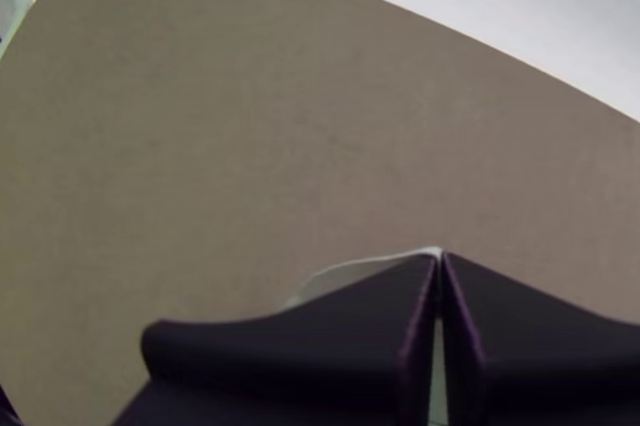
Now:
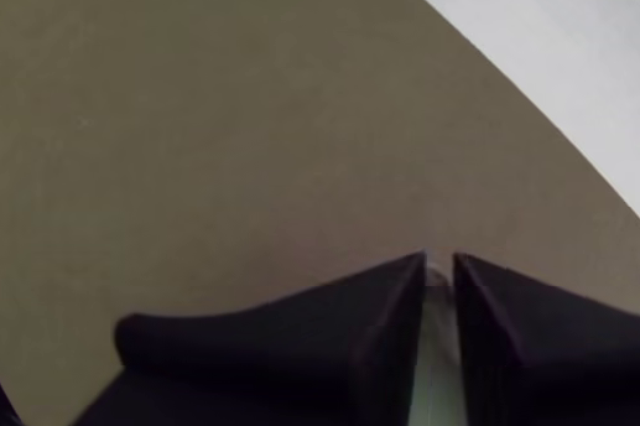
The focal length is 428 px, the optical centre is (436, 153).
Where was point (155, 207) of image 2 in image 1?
[172, 92]
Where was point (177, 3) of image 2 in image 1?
[157, 6]
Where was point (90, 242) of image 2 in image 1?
[143, 119]
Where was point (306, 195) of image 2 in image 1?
[243, 65]
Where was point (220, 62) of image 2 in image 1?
[187, 23]
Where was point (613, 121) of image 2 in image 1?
out of view
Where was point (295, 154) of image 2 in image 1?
[233, 49]
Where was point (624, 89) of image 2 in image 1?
out of view
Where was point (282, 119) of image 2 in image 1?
[223, 37]
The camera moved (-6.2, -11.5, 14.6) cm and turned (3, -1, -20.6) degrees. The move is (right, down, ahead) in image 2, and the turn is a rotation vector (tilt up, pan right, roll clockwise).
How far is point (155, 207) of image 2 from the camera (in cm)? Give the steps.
In image 1: (172, 92)
Lens distortion: too large to triangulate
Estimated depth ~ 13.0 cm
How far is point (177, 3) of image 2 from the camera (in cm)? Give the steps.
In image 1: (157, 6)
Lens distortion: too large to triangulate
Estimated depth ~ 14.6 cm
